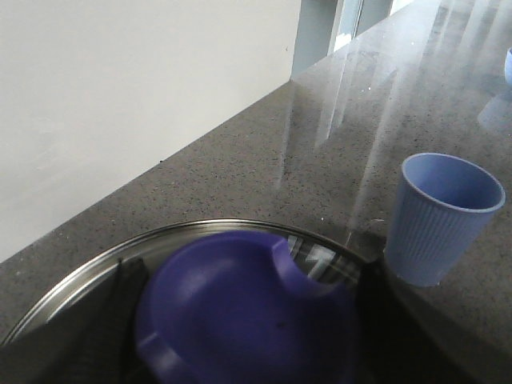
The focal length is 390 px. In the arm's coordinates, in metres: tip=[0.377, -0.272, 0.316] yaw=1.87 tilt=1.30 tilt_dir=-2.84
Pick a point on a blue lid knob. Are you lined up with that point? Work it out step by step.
Blue lid knob: at (244, 311)
Spot straight below the gripper: (254, 296)
Error right in the picture: about -0.002 m
Error up in the picture: about -0.004 m
Picture right, in the arm's axes = (cos(yaw), sin(yaw)) = (cos(1.87), sin(1.87)) = (-0.295, 0.956)
Picture up, in the arm's axes = (-sin(yaw), cos(yaw)) = (-0.956, -0.295)
Move = error right * picture right + error up * picture up = -0.002 * (-0.295, 0.956) + (-0.004) * (-0.956, -0.295) = (0.004, -0.001) m
Target = tip + move = (0.377, -0.272) + (0.004, -0.001) = (0.381, -0.273) m
Length of the move = sqrt(0.004^2 + (-0.001)^2) = 0.004 m
Lined up (within 0.02 m)? 0.004 < 0.02, so yes
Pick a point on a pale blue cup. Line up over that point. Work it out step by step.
Pale blue cup: at (445, 216)
Spot straight below the gripper: (254, 296)
Error right in the picture: about 0.159 m
Error up in the picture: about 0.166 m
Picture right, in the arm's axes = (cos(yaw), sin(yaw)) = (cos(1.87), sin(1.87)) = (-0.295, 0.956)
Picture up, in the arm's axes = (-sin(yaw), cos(yaw)) = (-0.956, -0.295)
Move = error right * picture right + error up * picture up = 0.159 * (-0.295, 0.956) + 0.166 * (-0.956, -0.295) = (-0.206, 0.103) m
Target = tip + move = (0.377, -0.272) + (-0.206, 0.103) = (0.171, -0.169) m
Length of the move = sqrt((-0.206)^2 + 0.103^2) = 0.230 m
Lined up already (within 0.02 m)? 0.230 >= 0.02, so no
